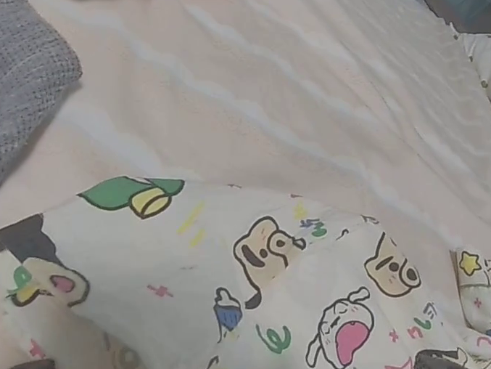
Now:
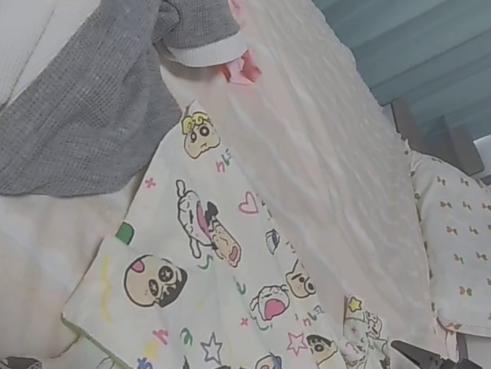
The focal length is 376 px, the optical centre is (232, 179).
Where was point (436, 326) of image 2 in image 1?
out of view
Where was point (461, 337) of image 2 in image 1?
out of view
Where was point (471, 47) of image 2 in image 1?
out of view
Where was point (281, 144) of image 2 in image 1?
[296, 57]
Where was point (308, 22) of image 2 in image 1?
out of view
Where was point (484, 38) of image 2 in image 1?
out of view
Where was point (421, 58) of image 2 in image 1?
out of view
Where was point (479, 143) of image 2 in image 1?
out of view
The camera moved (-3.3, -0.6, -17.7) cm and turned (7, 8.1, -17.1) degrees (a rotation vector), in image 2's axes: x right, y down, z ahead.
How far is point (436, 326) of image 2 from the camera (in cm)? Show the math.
Same point in image 1: out of view, so can't triangulate
Depth ≈ 84.7 cm
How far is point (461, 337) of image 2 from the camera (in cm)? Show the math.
Same point in image 1: out of view, so can't triangulate
Depth ≈ 101.5 cm
